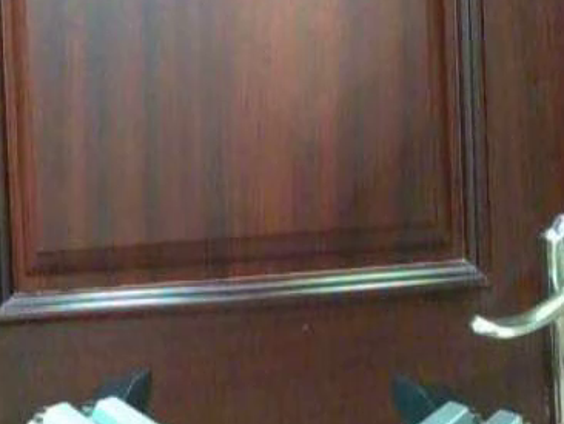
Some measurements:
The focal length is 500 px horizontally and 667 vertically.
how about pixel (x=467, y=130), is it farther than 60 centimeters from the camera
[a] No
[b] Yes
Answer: a
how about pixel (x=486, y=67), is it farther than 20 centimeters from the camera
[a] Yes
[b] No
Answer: a
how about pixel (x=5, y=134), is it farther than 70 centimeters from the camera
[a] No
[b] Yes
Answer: a
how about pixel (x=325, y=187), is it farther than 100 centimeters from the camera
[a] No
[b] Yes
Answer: a
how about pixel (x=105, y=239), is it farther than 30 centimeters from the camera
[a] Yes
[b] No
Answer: a
